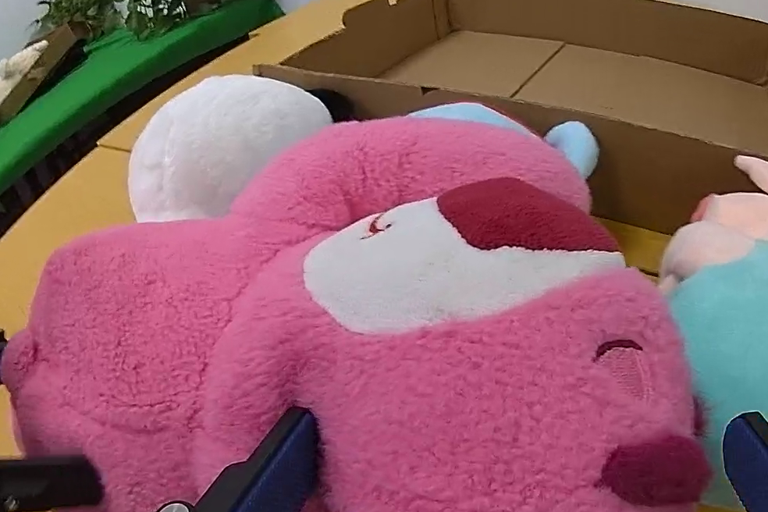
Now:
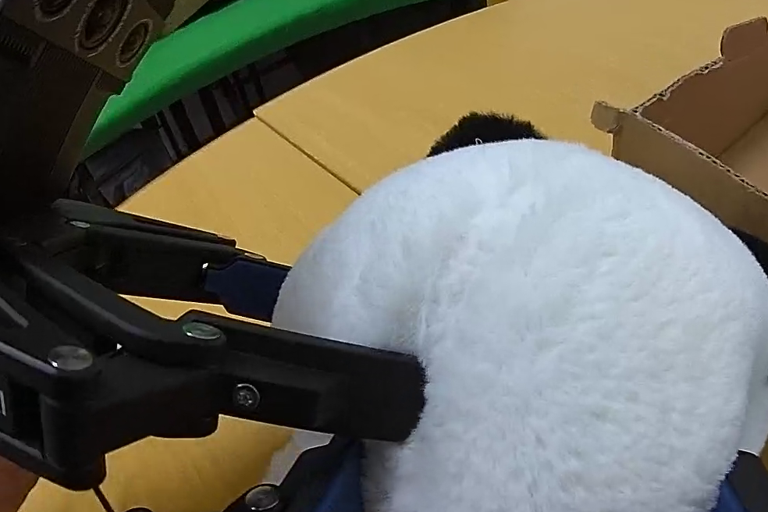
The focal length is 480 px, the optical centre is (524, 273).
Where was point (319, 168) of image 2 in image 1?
hidden
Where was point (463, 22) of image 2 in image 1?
[229, 56]
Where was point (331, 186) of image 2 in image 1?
hidden
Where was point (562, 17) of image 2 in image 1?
[296, 36]
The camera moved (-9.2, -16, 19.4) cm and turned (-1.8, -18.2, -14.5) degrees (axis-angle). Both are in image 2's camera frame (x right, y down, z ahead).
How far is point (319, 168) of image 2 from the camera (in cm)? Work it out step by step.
Match in image 1: hidden, so can't triangulate
Depth ≈ 32.6 cm
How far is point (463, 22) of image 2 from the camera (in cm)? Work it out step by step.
Match in image 1: (229, 56)
Lens distortion: too large to triangulate
Depth ≈ 53.4 cm
